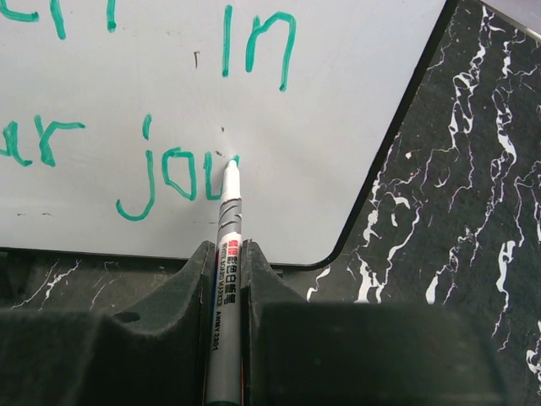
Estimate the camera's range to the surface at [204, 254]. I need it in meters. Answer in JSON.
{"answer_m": 0.128}

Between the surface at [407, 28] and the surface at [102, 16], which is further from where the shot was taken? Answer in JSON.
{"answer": "surface at [407, 28]"}

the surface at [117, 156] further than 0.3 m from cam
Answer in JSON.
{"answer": false}

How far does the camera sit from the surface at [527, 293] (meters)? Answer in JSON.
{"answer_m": 0.328}

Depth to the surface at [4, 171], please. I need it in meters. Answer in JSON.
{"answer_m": 0.173}

